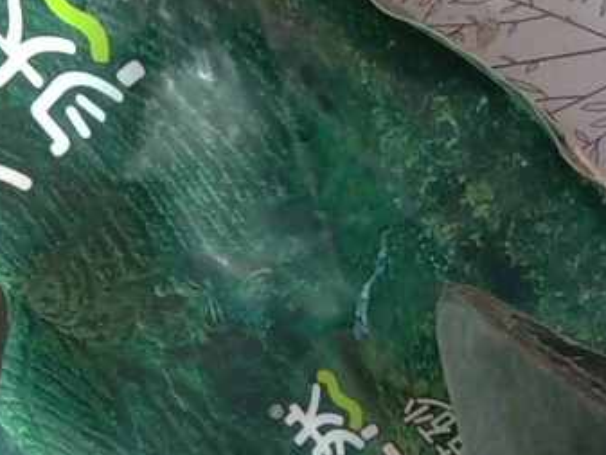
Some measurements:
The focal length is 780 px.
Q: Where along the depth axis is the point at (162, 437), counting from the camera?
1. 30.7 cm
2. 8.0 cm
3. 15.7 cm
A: 3
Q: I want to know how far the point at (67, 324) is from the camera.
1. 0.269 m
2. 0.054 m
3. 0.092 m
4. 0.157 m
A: 4
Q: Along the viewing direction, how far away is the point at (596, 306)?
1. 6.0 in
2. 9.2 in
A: 1
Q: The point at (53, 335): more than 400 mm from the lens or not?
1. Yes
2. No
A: 2
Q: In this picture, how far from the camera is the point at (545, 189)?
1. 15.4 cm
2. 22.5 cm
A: 1
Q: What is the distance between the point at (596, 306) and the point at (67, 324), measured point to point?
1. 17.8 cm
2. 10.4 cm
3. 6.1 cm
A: 2
